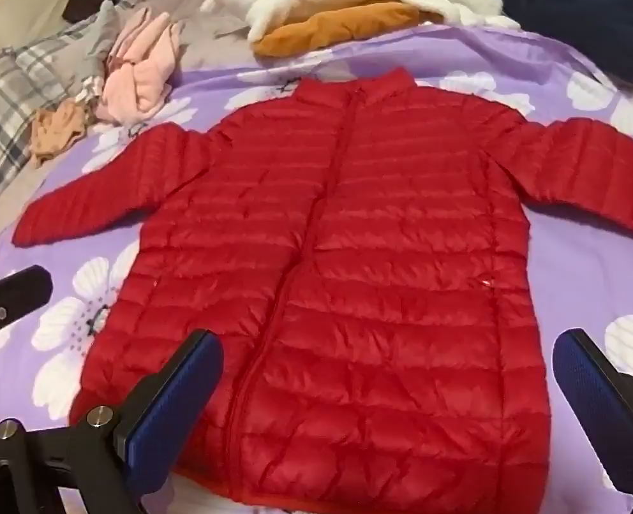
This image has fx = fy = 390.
100 cm — is the spot at pixel (x=187, y=31) closer than that to the camera?
=> Yep.
What depth would a depth sensor at the camera report for the spot at pixel (x=60, y=347)? Use a full sentence.
=> The spot at pixel (x=60, y=347) lies at roughly 34.4 cm from the camera.
i need the depth for the spot at pixel (x=466, y=424)
Use a full sentence.
=> The estimated depth of the spot at pixel (x=466, y=424) from the camera is 20.4 cm.
I need the actual distance from the spot at pixel (x=101, y=225) to the spot at pixel (x=187, y=31), not the on-screen one. Use a full sentence.
=> The direct distance between the spot at pixel (x=101, y=225) and the spot at pixel (x=187, y=31) works out to 55.8 cm.
Need depth of the spot at pixel (x=101, y=225) from the camera. Use a full sentence.
=> The photo places the spot at pixel (x=101, y=225) at a depth of 43.2 cm.
Let me know the depth of the spot at pixel (x=163, y=247). Use a full sentence.
=> Measured from the camera, the spot at pixel (x=163, y=247) is 36.4 cm away.
Is the spot at pixel (x=117, y=380) less than 20 cm out from the lens?
=> Nope.
How far off is the spot at pixel (x=572, y=38) from whoever took this picture? Use a full sentence.
=> The distance from the camera to the spot at pixel (x=572, y=38) is 40.1 cm.
